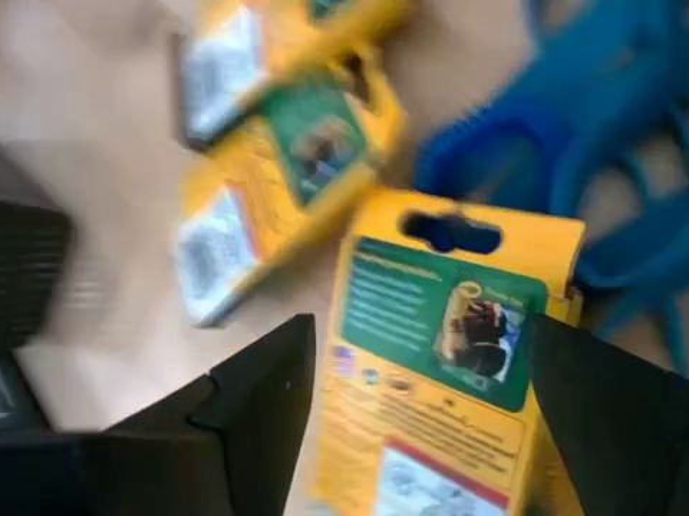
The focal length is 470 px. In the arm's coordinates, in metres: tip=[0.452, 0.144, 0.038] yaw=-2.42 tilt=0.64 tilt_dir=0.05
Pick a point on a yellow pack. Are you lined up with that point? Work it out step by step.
Yellow pack: pixel (442, 344)
Where the gripper would land if lowered vertically: (444, 331)
Offset right in the image: about 0.000 m
Offset up in the image: about -0.004 m
Image right, in the arm's axes = (cos(yaw), sin(yaw)) = (cos(-2.42), sin(-2.42)) = (-0.751, -0.661)
Image up, in the arm's axes = (-sin(yaw), cos(yaw)) = (0.661, -0.751)
Move = offset right * image right + offset up * image up = 0.000 * (-0.751, -0.661) + (-0.004) * (0.661, -0.751) = (-0.003, 0.003) m
Goal = tip + move = (0.452, 0.144) + (-0.003, 0.003) = (0.449, 0.147) m
Length of the move = sqrt((-0.003)^2 + 0.003^2) = 0.004 m
Lined up (within 0.02 m)? 0.004 < 0.02, so yes
